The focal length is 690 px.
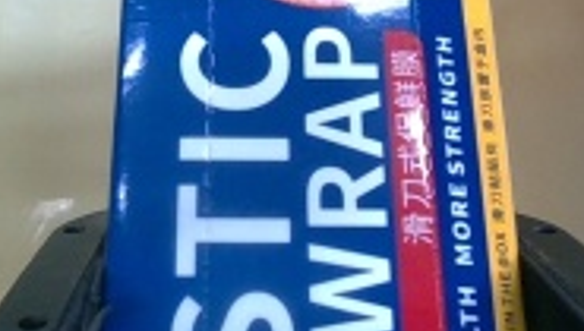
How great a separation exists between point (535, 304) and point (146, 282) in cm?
4.8

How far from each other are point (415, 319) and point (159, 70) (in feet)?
0.15

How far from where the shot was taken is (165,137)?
0.09 meters

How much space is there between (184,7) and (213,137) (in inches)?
0.78

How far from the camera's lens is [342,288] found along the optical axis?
0.09 meters

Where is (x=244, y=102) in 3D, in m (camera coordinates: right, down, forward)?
(-0.007, -0.008, 0.092)

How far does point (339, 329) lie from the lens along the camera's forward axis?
8.3 cm

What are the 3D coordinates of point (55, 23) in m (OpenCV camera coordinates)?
(-0.076, -0.045, 0.217)

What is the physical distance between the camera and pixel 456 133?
94 mm

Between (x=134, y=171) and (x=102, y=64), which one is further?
(x=102, y=64)

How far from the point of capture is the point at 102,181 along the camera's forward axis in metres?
0.23

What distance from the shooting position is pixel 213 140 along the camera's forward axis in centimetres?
9.0

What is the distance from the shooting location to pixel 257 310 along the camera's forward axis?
0.272 ft

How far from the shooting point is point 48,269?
0.08 metres

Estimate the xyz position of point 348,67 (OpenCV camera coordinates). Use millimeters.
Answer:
(7, -13, 96)

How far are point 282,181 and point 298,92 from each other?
0.01 meters

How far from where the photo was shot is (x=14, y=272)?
23.0 centimetres

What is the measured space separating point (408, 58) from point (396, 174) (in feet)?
0.06

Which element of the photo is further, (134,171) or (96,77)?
(96,77)

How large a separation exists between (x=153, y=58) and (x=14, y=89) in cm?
14.4

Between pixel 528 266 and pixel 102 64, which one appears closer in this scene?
pixel 528 266
